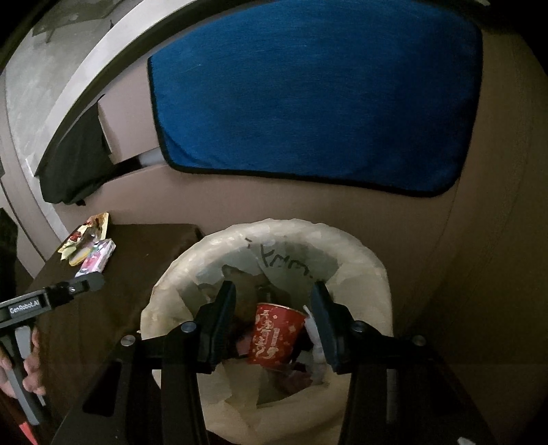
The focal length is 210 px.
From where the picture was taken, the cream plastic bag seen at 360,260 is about 18.2 centimeters away.
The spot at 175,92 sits 18.2 centimeters from the camera.
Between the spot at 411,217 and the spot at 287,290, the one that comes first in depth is the spot at 411,217.
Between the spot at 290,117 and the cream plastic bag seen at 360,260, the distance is 15.0 centimeters.
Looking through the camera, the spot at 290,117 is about 18.1 centimeters away.
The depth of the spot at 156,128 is 21.3 centimeters.
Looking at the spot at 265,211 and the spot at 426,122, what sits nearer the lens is the spot at 426,122.
